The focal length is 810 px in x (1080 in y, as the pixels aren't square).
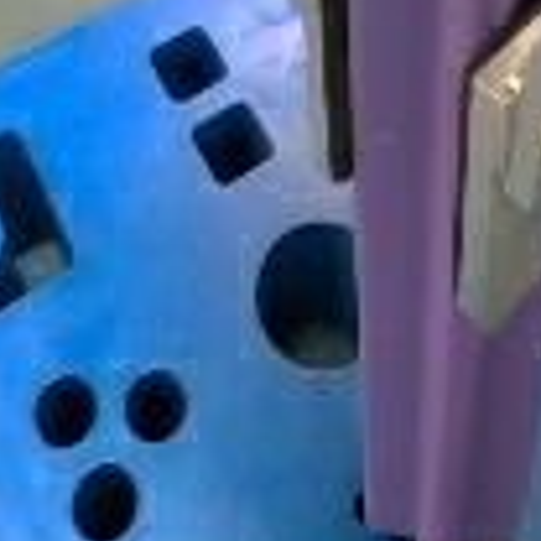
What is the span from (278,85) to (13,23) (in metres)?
0.148

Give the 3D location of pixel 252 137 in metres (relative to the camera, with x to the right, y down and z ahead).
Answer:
(-0.006, -0.036, 0.304)

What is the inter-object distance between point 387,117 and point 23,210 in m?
0.212

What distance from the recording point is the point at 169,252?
0.273 metres

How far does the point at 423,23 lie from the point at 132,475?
5.83 inches

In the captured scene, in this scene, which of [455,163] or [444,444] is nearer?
[455,163]

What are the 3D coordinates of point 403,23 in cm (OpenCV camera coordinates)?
(2.1, -2.9, 12.9)

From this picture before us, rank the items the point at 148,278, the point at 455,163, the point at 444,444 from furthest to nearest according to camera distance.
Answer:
the point at 148,278 → the point at 444,444 → the point at 455,163

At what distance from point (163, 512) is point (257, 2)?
15.5cm

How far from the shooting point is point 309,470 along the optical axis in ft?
0.783

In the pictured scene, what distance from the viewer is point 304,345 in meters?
0.308

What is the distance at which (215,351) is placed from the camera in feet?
0.843

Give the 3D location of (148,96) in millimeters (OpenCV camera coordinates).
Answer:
(-42, -46, 301)

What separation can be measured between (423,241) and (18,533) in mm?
140

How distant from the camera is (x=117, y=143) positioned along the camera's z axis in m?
0.292

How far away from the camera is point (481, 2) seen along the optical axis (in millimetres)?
115

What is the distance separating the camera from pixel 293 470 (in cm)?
23.9

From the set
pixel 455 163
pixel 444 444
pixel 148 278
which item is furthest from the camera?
pixel 148 278

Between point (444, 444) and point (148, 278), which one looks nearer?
point (444, 444)

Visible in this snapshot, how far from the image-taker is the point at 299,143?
0.955 feet

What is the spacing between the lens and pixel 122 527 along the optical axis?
260 mm

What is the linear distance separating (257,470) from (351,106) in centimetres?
11.5
